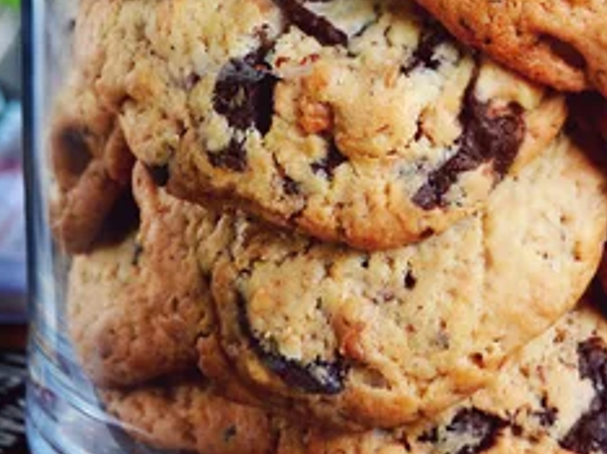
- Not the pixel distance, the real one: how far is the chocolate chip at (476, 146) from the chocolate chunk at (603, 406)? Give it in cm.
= 5.1
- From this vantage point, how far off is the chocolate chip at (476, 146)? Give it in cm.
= 44.7
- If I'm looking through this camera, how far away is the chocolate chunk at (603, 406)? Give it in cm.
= 46.3
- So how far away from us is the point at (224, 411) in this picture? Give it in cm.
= 48.1
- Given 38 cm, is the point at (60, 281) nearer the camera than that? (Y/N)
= N
